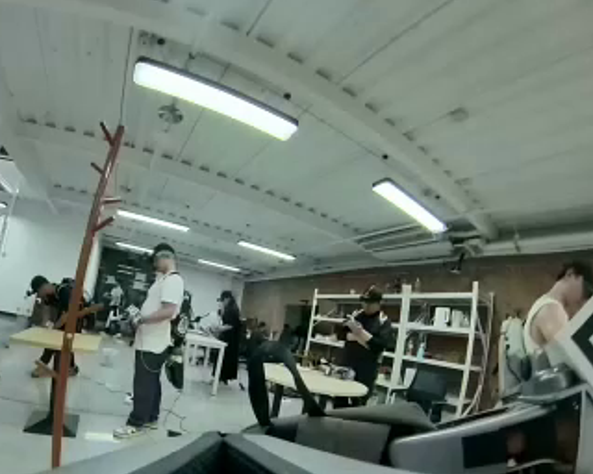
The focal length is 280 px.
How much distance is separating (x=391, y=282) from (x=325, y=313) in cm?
142.1

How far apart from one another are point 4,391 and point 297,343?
4912mm

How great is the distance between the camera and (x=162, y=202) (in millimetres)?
4479

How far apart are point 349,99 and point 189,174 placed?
2.053 m

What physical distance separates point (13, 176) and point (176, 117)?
4.579 m

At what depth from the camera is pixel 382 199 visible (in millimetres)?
3660

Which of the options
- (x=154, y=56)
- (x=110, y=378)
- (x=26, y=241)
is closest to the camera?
(x=154, y=56)

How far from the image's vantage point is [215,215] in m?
4.900

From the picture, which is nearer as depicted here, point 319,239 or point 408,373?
point 408,373

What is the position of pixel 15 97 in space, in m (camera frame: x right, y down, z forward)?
(-2.638, -1.645, 1.880)

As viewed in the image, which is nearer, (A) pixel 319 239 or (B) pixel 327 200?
(B) pixel 327 200

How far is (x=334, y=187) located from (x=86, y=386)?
384.4cm

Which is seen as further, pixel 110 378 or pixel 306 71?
pixel 110 378

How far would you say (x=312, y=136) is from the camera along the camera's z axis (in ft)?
8.902

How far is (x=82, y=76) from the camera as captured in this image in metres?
1.881

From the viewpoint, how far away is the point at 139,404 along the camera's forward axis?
5.558ft

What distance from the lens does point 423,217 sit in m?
3.119

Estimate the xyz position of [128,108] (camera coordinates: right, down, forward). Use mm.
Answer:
(-1505, -1324, 2339)

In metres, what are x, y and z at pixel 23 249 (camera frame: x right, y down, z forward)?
(-5.293, -0.048, 3.882)

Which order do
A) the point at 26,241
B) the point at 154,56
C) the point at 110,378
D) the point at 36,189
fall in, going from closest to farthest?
1. the point at 154,56
2. the point at 110,378
3. the point at 36,189
4. the point at 26,241

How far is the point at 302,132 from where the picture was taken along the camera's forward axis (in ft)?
8.787

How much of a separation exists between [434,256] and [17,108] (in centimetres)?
600.1

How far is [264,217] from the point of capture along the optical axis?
4.757 m
